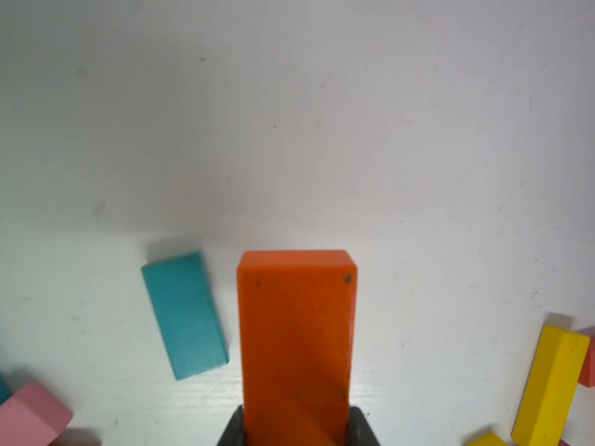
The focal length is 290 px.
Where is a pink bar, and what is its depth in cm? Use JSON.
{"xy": [30, 419], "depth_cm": 14.3}
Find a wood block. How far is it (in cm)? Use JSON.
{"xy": [562, 345], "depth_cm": 20.9}
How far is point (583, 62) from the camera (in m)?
0.20
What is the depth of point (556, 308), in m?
0.22
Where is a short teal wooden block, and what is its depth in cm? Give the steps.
Pixel: (174, 277)
Edge pixels: (170, 259), (204, 371)
Apparent size = sqrt((204 - 170)^2 + (371 - 259)^2) = 117 px
Physical size: about 5.9 cm
Depth = focal length * physical size / apparent size = 290 * 5.9 / 117 = 14.6 cm
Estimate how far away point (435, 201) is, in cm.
18.8
